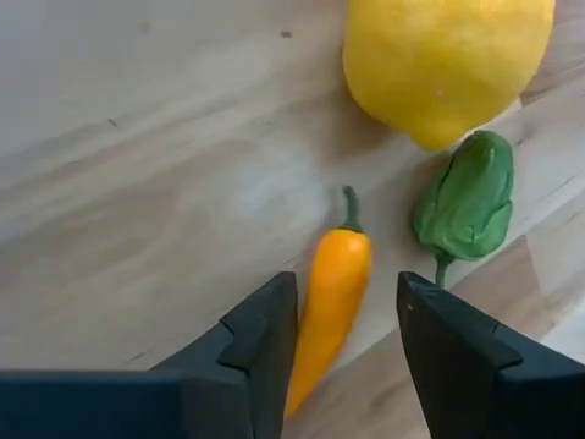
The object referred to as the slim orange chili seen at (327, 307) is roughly 0.05 m long.
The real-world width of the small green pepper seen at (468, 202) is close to 0.03 m.
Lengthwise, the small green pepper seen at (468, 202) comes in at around 0.04 m.
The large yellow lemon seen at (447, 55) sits 0.08 m from the camera.
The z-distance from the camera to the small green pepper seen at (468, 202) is 0.11 m.
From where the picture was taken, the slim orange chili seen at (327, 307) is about 0.10 m away.
